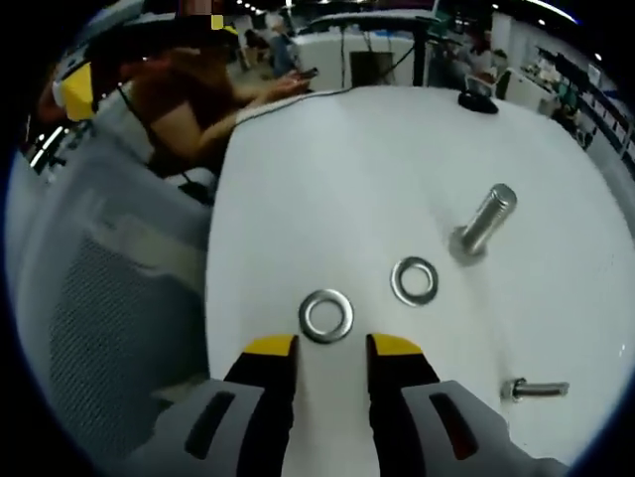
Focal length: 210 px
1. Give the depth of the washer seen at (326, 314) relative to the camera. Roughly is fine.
about 5 inches
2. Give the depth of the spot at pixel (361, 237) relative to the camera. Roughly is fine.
about 6 inches
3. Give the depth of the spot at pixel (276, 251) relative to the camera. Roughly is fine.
about 6 inches
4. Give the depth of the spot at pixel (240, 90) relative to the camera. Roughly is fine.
about 21 inches
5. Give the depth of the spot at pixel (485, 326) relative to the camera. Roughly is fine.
about 4 inches
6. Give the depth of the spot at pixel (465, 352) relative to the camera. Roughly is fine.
about 4 inches
